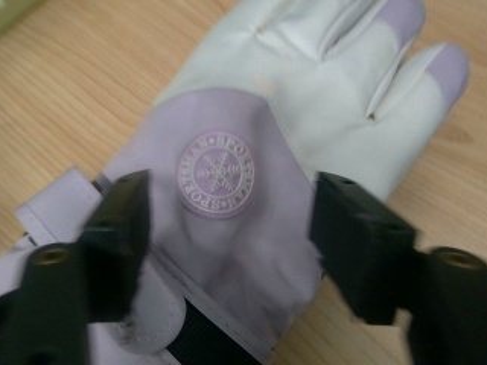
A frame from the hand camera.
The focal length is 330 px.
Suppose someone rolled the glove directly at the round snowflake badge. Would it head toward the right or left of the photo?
left
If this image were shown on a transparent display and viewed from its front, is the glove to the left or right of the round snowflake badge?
right
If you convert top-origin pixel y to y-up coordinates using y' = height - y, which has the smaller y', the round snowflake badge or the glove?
the round snowflake badge
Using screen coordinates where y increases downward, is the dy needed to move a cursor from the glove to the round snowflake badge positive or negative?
positive
